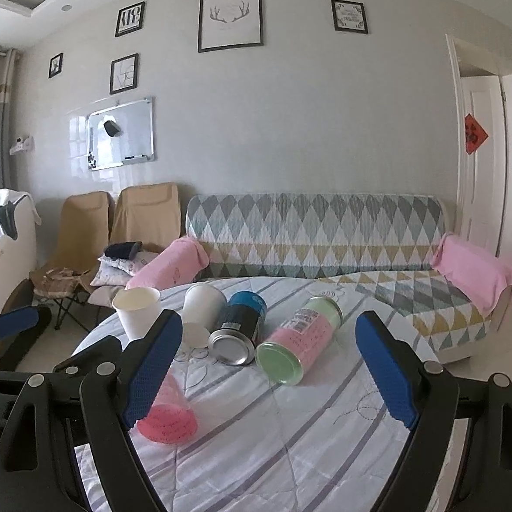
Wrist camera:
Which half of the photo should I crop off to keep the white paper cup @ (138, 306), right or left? right
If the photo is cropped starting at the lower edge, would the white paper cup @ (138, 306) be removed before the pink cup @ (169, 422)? no
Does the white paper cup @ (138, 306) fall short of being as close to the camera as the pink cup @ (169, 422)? yes
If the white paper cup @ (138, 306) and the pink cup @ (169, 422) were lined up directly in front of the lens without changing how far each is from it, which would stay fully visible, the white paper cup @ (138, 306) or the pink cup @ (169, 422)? the pink cup
